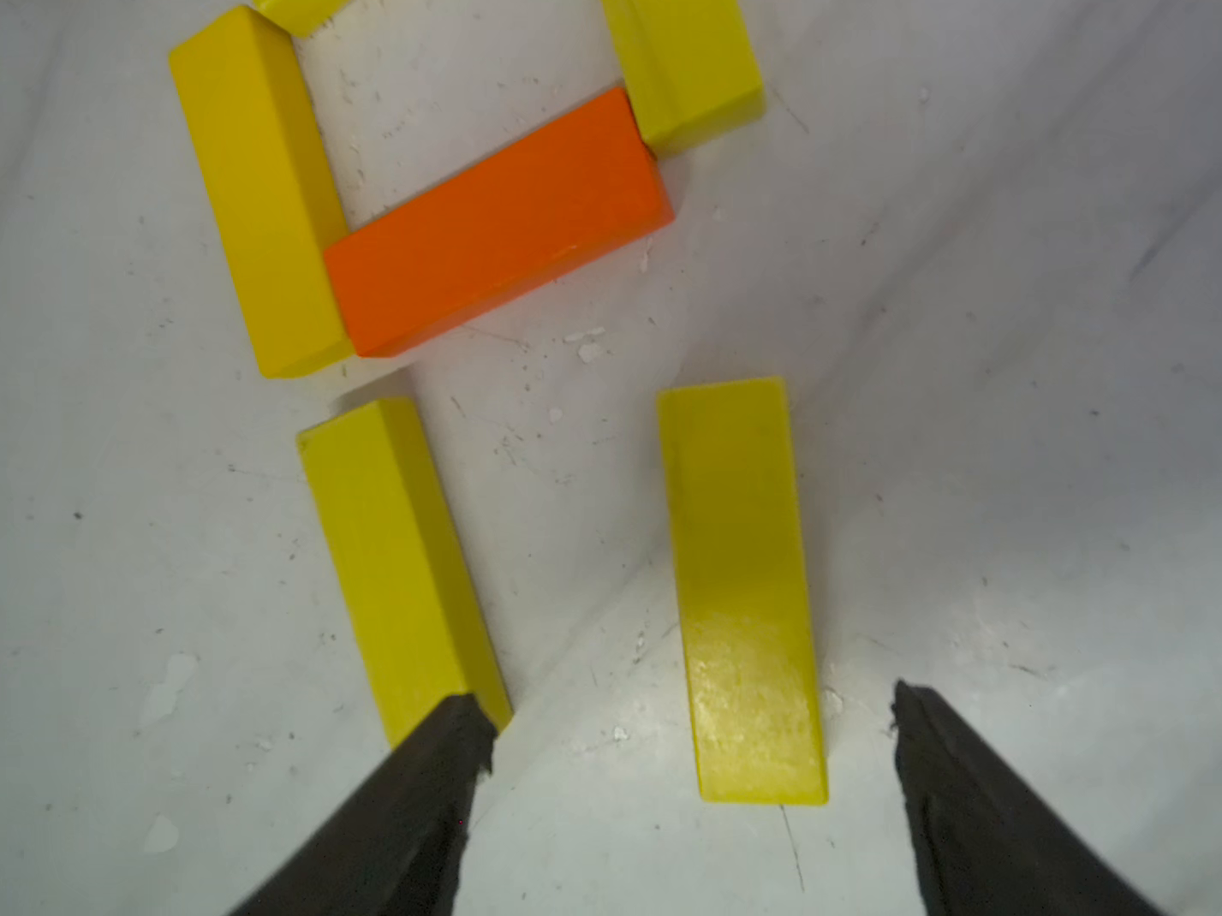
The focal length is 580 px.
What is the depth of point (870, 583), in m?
0.136
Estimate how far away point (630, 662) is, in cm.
15.1
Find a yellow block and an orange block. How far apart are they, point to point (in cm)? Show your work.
Yellow block: pixel (723, 425), depth: about 12.7 cm
Orange block: pixel (569, 194), depth: about 13.5 cm
Offset across the image: about 6.1 cm
Depth offset = 13.5 - 12.7 = 0.8 cm
Distance = sqrt(offset across the image^2 + depth offset^2) = sqrt(6.1^2 + 0.8^2) = 6.2 cm
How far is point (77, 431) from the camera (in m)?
0.194
